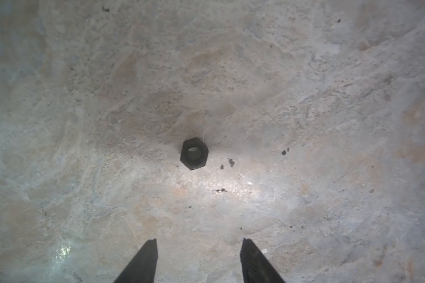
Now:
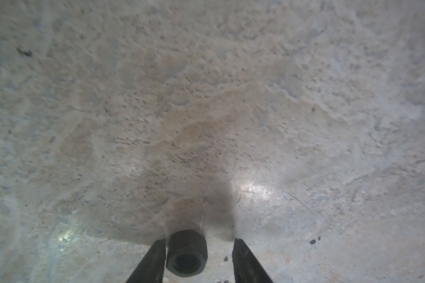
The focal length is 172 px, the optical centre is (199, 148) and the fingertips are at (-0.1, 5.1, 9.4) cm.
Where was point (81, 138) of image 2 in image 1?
[130, 64]
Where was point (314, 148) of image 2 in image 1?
[275, 74]
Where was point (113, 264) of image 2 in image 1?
[141, 169]
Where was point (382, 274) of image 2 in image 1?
[341, 186]
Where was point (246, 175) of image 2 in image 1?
[232, 94]
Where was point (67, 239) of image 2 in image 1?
[111, 145]
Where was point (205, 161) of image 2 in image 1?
[206, 82]
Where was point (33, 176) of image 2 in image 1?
[97, 91]
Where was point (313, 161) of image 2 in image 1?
[275, 84]
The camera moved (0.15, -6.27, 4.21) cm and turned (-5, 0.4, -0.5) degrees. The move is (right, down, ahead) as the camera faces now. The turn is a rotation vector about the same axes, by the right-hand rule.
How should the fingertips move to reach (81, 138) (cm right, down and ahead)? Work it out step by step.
Same point in image 1: (130, 64)
Lens distortion: small, but non-square pixels can throw off triangulation
Estimated depth ~ 7.4 cm
Right of the camera = (x - centre x) * depth / focal length = (81 - 199) * 7.4 / 172 = -5.1 cm
Down from the camera = (y - centre y) * depth / focal length = (138 - 148) * 7.4 / 172 = -0.4 cm
Offset = (right, down, depth) - fingertips = (-5.1, -0.4, 7.4) - (-0.1, 5.1, 9.4) = (-5.0, -5.5, -2.0) cm
Between the fingers? no
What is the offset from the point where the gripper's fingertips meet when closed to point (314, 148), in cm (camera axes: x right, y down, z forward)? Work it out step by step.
Same point in image 1: (275, 74)
Lens distortion: small
Corrected for the turn = (275, 74) rotated by (5, -0.4, 0.5) degrees = (278, 56)
Parallax in y = 56 - 148 = -92 px
Pixels from centre = 56 - 148 = -92 px
Depth = (focal length * move down - pixels from centre * move ahead) / parallax = (172 * (-6.27) - (-92) * 4.21) / (-92) = (-1078.44 - (-387.32)) / (-92) = -691.12 / (-92) = 7.5 cm
Right of the camera = (x - centre x) * depth / focal length = (314 - 199) * 7.5 / 172 = 5.0 cm
Down from the camera = (y - centre y) * depth / focal length = (148 - 148) * 7.5 / 172 = 0.0 cm
Offset = (right, down, depth) - fingertips = (5.0, 0.0, 7.5) - (-0.1, 5.1, 9.4) = (5.1, -5.1, -1.9) cm
Between the fingers? no
